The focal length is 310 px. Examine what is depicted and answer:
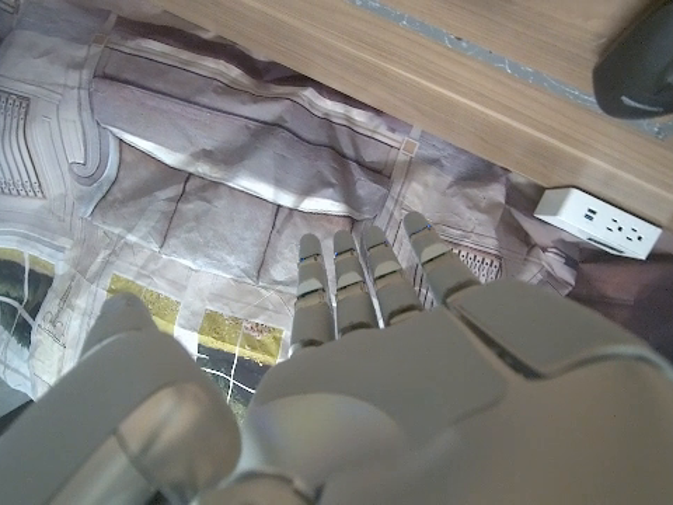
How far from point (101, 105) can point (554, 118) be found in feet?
2.246

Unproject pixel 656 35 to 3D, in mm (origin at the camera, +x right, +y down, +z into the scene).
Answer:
(155, -96, 159)

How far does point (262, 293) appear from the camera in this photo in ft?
1.927

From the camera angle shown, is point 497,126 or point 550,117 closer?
point 550,117

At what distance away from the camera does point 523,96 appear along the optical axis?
0.993ft

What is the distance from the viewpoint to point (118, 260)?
577 millimetres

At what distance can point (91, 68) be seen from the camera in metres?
0.540

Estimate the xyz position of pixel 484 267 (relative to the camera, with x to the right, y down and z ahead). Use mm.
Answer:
(247, 23, 532)

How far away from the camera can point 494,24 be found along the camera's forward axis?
0.234 metres

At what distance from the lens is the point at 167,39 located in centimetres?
55.2

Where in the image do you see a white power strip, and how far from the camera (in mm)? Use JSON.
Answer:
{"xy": [600, 222], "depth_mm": 457}

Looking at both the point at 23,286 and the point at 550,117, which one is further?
the point at 23,286

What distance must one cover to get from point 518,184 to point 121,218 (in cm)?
72.5

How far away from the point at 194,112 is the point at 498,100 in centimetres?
48.5

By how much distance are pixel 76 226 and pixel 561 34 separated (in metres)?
0.805

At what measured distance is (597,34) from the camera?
20.2cm

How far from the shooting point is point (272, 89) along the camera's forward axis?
56.4cm

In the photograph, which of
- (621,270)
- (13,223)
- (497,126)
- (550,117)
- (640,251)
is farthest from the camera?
(13,223)
